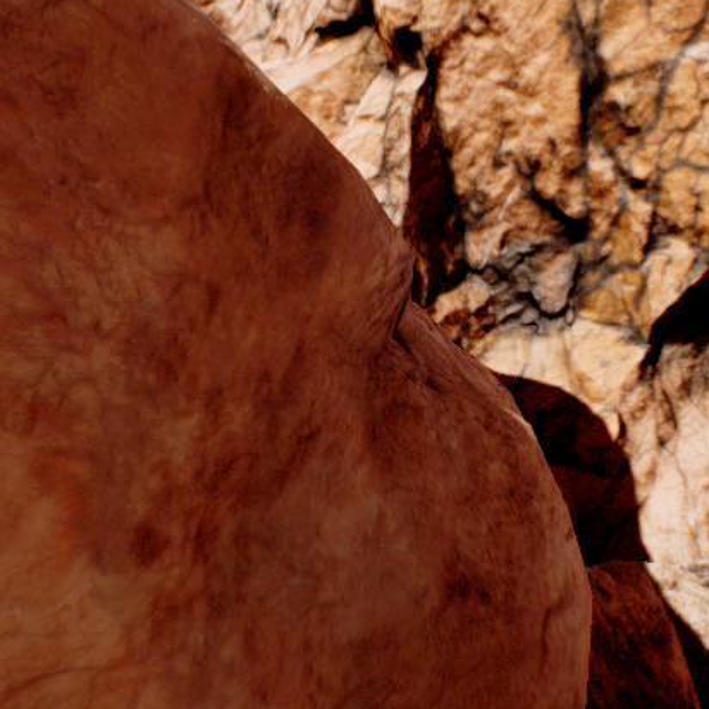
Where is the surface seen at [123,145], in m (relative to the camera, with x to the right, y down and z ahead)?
(-0.70, -0.64, 1.82)

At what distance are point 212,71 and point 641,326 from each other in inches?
729

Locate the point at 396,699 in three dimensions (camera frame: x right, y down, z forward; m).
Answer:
(0.25, 1.94, 3.03)

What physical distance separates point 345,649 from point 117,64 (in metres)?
2.76

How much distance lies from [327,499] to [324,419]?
444 millimetres

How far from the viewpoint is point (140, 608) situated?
1823 millimetres

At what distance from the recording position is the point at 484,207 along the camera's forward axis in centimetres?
2020

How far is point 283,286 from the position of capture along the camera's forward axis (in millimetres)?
2616

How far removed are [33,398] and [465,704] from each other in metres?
3.11

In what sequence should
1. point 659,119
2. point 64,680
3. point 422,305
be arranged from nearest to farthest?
point 64,680, point 659,119, point 422,305

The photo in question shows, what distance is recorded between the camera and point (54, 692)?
162cm

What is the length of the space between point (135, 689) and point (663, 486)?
1793 cm

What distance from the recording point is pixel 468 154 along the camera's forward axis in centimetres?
1973

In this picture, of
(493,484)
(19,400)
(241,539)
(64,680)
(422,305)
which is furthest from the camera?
(422,305)

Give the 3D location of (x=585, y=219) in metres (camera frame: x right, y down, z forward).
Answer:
(7.99, -4.60, 18.21)

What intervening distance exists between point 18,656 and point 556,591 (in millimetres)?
4236

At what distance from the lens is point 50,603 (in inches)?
60.8

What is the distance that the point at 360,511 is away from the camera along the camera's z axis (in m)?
3.15

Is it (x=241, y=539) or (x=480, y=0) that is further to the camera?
(x=480, y=0)

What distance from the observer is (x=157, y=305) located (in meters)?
1.88

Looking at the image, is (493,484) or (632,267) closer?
(493,484)

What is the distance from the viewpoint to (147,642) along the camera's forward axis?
1.85 meters
